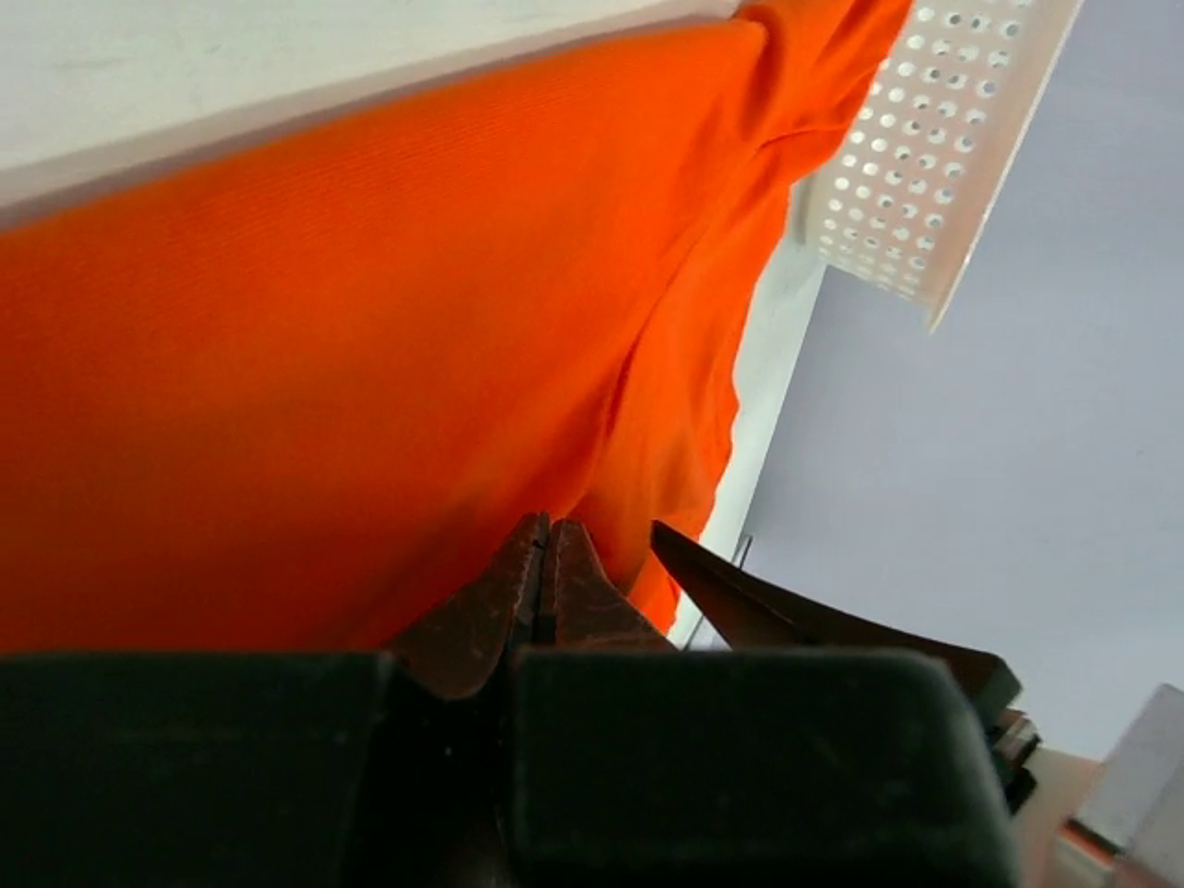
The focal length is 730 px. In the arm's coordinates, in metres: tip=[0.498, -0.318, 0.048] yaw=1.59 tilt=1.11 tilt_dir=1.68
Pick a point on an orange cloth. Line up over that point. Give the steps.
Orange cloth: at (333, 370)
Where the gripper would land: (503, 512)
Gap right in the image ~ -0.027 m
Gap up in the image ~ 0.057 m
Image right, in the arm's axes = (cos(yaw), sin(yaw)) = (cos(1.59), sin(1.59)) = (-0.019, 1.000)
Image up, in the arm's axes = (-sin(yaw), cos(yaw)) = (-1.000, -0.019)
Move = gap right * image right + gap up * image up = -0.027 * (-0.019, 1.000) + 0.057 * (-1.000, -0.019) = (-0.056, -0.028) m
Target = tip + move = (0.498, -0.318) + (-0.056, -0.028) = (0.442, -0.346) m
Distance to move = sqrt((-0.056)**2 + (-0.028)**2) = 0.063 m
Lined up already (within 0.02 m)? 0.063 >= 0.02, so no
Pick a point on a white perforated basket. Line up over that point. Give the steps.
White perforated basket: at (935, 148)
Where the gripper would land: (503, 512)
Gap right in the image ~ 0.305 m
Gap up in the image ~ -0.030 m (as if seen from straight overhead; perspective puts the point's pixel above the landing spot)
Image right, in the arm's axes = (cos(yaw), sin(yaw)) = (cos(1.59), sin(1.59)) = (-0.019, 1.000)
Image up, in the arm's axes = (-sin(yaw), cos(yaw)) = (-1.000, -0.019)
Move = gap right * image right + gap up * image up = 0.305 * (-0.019, 1.000) + (-0.030) * (-1.000, -0.019) = (0.024, 0.306) m
Target = tip + move = (0.498, -0.318) + (0.024, 0.306) = (0.522, -0.012) m
Distance to move = sqrt(0.024**2 + 0.306**2) = 0.307 m
Lined up already (within 0.02 m)? 0.307 >= 0.02, so no
